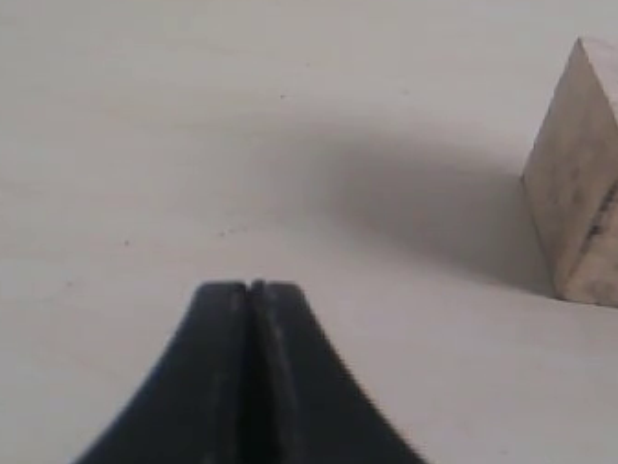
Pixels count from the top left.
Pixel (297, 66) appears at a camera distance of 48.2 cm.
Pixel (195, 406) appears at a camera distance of 8.7 cm.
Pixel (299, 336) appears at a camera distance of 10.4 cm.
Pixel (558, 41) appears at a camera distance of 54.3 cm.
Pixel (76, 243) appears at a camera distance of 36.4 cm.
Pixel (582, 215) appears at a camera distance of 35.8 cm.
